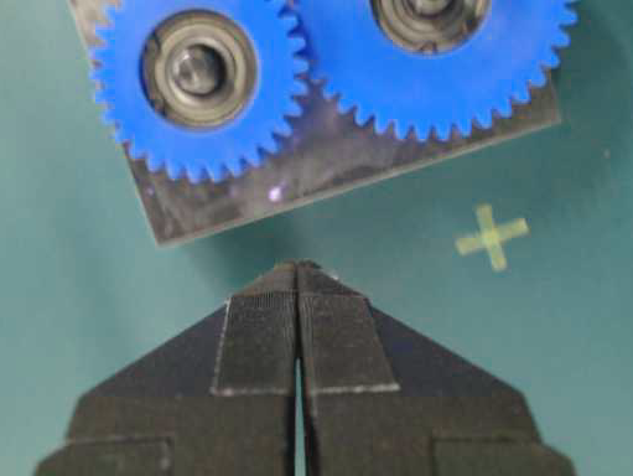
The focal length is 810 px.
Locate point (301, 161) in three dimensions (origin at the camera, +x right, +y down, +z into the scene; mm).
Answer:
(-5, -27, 282)

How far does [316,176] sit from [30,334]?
0.14 m

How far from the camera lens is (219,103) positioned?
237 millimetres

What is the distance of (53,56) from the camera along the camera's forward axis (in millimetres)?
307

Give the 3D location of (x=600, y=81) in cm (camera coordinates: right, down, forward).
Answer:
(10.2, -5.6, 29.5)

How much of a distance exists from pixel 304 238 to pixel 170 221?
5.3 centimetres

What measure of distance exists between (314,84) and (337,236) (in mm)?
62

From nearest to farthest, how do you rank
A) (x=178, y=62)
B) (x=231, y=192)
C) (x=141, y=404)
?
1. (x=141, y=404)
2. (x=178, y=62)
3. (x=231, y=192)

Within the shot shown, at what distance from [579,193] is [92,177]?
0.18 metres

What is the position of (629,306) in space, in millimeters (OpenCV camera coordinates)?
(118, 26, 308)

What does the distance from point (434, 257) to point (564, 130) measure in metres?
0.07

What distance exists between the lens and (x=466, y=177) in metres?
0.30

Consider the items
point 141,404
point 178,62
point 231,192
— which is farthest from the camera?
point 231,192

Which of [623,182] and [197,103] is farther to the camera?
[623,182]

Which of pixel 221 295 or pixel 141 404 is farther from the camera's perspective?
pixel 221 295

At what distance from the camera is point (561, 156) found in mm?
300

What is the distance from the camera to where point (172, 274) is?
31.7 centimetres

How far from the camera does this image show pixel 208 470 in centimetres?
7.9

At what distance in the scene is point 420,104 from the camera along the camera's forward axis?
0.24 metres

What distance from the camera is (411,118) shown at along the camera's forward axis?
240 millimetres

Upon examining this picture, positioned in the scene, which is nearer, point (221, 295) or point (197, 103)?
point (197, 103)

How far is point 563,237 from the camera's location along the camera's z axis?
1.001ft

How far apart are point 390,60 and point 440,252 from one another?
0.309ft
